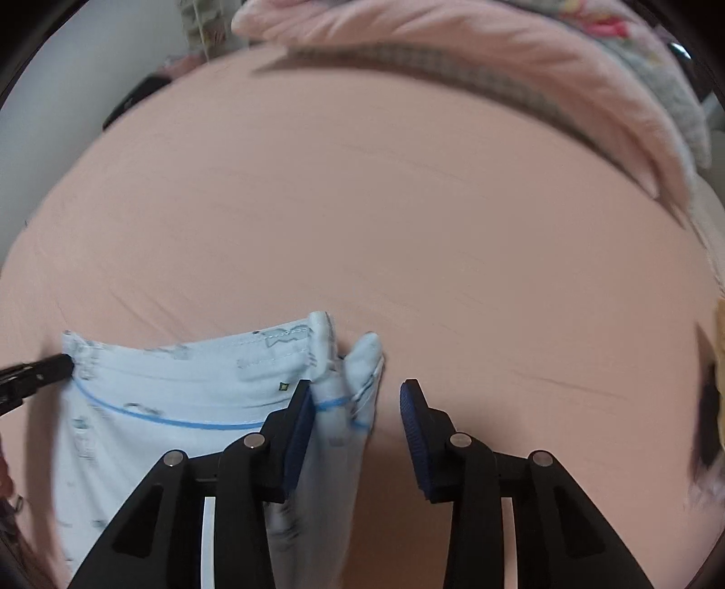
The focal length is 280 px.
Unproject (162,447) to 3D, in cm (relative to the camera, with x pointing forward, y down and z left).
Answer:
(13.5, 9.6, 13.7)

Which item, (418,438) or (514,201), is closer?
(418,438)

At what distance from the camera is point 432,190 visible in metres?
0.241

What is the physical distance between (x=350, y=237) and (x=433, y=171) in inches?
4.93

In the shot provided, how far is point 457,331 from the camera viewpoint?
0.177m

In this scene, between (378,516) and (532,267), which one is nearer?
(378,516)

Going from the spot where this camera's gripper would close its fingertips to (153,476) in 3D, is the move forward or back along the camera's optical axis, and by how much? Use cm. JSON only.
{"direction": "back", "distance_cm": 7.7}

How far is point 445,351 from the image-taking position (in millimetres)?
171

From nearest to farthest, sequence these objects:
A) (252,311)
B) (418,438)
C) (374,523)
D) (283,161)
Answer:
(418,438) < (374,523) < (252,311) < (283,161)

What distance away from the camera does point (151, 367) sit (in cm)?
16.2

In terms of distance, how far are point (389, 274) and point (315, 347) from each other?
7.8 centimetres

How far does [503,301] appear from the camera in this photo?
187mm

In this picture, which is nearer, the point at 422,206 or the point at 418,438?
the point at 418,438

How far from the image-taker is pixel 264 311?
0.607ft

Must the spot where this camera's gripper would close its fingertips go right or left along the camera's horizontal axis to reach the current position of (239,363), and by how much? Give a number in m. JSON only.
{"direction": "left", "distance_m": 0.080}

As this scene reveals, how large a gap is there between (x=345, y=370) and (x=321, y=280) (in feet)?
0.229

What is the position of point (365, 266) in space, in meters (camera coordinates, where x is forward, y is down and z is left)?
(0.201, -0.030, -0.002)

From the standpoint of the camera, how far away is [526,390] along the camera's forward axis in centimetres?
15.7

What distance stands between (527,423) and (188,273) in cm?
28.1

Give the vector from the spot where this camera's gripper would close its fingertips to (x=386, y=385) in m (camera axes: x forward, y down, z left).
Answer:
(0.033, 0.011, -0.013)

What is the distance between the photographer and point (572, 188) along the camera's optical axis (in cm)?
25.3

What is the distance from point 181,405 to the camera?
14.9 cm

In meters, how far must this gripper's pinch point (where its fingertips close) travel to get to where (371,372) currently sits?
0.034

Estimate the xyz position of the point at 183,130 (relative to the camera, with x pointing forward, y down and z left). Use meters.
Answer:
(0.359, -0.331, 0.337)

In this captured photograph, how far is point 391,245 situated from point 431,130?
20.6cm

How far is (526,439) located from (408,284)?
135mm

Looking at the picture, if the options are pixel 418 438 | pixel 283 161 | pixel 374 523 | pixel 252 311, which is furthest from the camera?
pixel 283 161
